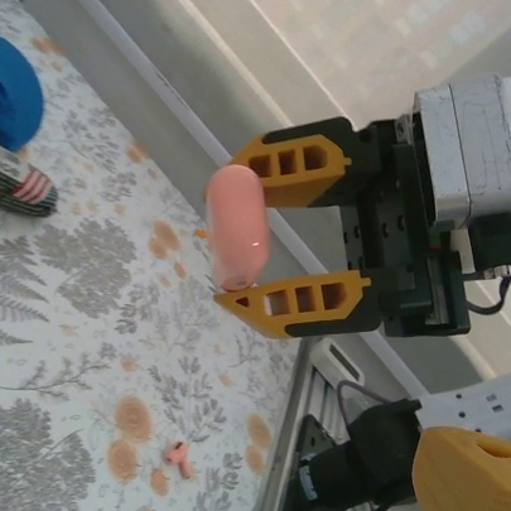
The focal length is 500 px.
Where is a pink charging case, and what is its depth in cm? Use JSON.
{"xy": [236, 206], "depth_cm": 18.8}
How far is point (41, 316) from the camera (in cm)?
41.4
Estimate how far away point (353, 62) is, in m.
0.722
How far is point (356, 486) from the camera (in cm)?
49.2
